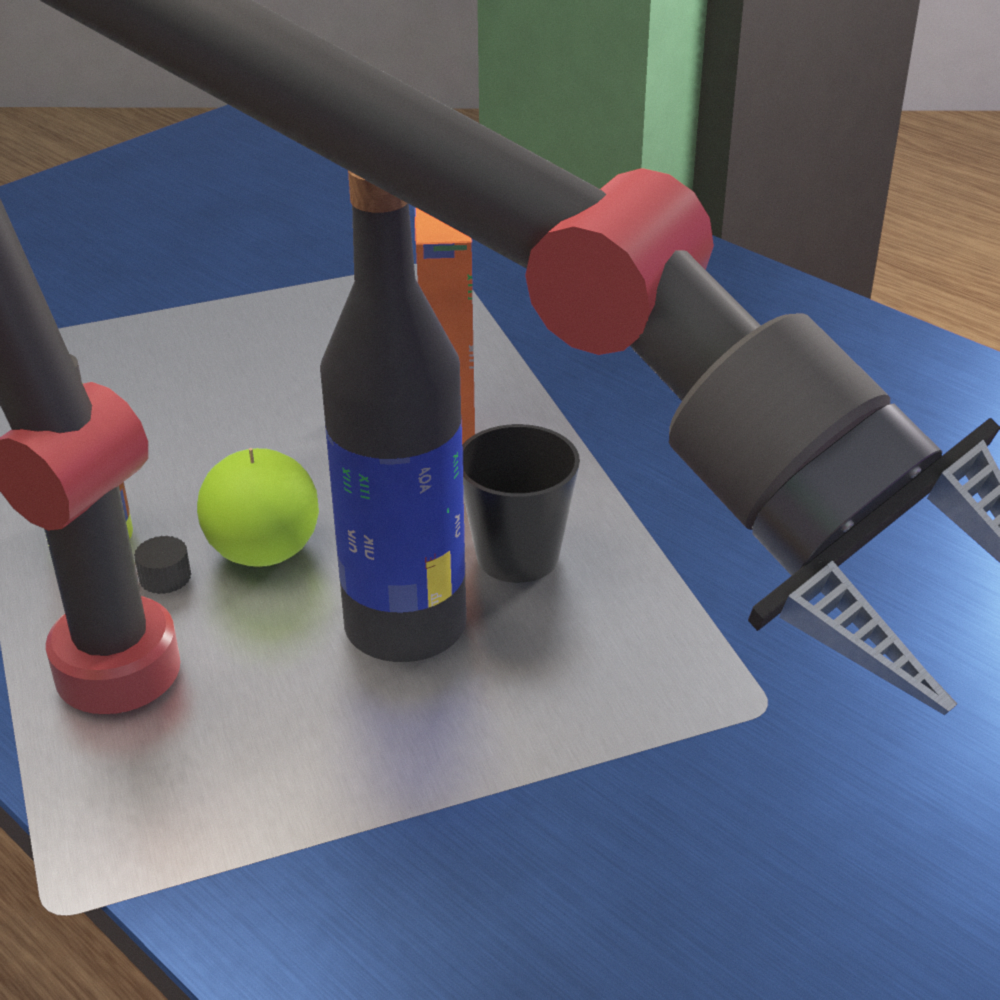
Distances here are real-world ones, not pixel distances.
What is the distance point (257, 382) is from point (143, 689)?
0.348 metres

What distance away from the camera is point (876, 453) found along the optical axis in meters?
0.549

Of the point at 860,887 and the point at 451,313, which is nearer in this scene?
the point at 860,887

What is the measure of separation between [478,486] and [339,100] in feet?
1.121

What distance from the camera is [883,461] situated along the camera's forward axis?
0.547m

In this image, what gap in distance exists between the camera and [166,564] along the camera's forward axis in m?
0.933

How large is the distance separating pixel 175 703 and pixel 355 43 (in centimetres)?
256.7

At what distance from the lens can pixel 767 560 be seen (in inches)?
38.03

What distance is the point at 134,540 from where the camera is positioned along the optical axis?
3.234 ft

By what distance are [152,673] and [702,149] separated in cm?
134.5

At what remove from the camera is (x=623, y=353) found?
116.8 centimetres

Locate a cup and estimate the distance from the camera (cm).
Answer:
(522, 520), 90.8 cm

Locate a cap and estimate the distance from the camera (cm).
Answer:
(162,564), 93.3 cm

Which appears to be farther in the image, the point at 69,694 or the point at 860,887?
the point at 69,694

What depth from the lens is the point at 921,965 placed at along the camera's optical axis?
0.722 m

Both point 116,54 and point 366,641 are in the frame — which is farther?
point 116,54

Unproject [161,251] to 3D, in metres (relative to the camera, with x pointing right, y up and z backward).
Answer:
(-0.297, 0.218, -1.307)

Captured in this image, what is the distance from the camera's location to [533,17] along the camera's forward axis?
193.4 centimetres

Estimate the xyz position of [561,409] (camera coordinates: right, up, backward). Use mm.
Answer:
(46, 67, -1106)
